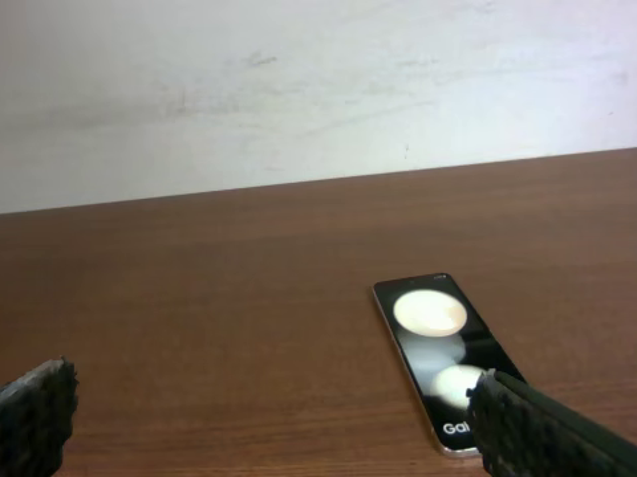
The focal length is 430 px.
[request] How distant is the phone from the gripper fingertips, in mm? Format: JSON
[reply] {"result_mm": 251}
